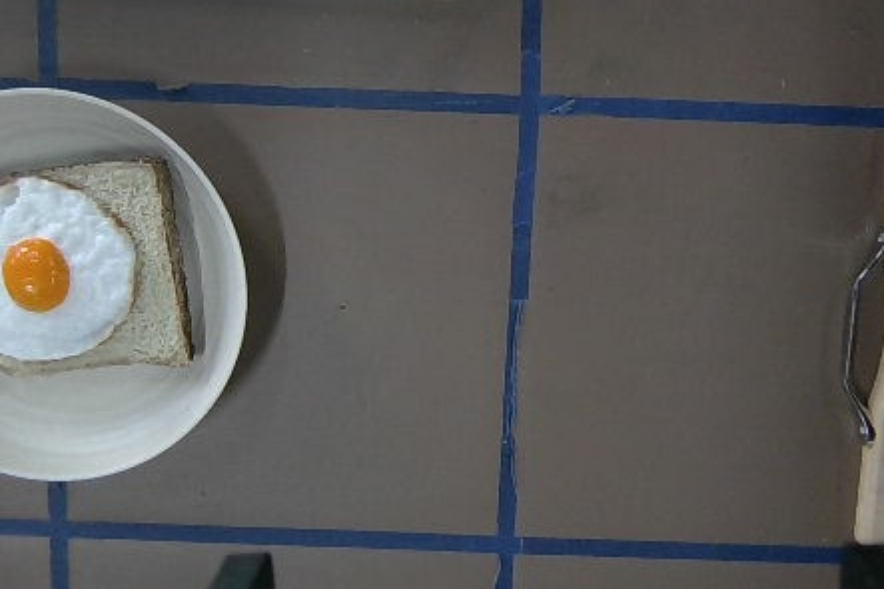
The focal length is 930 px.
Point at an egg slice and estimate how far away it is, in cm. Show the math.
Pixel: (42, 260)
Edges: (42, 180), (42, 360)
Apparent size = 360 − 180 = 180 px
Real size ≈ 9.1 cm
Depth = focal length × real size ÷ apparent size = 930 × 9.1 ÷ 180 = 47.0 cm
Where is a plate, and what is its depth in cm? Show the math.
Pixel: (86, 424)
Edges: (46, 88), (46, 480)
Apparent size = 480 − 88 = 392 px
Real size ≈ 20.0 cm
Depth = focal length × real size ÷ apparent size = 930 × 20.0 ÷ 392 = 47.4 cm
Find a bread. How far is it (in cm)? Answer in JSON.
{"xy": [134, 186], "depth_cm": 45.9}
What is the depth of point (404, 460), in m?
0.500
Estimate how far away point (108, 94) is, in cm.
47.3
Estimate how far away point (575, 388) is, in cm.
49.5
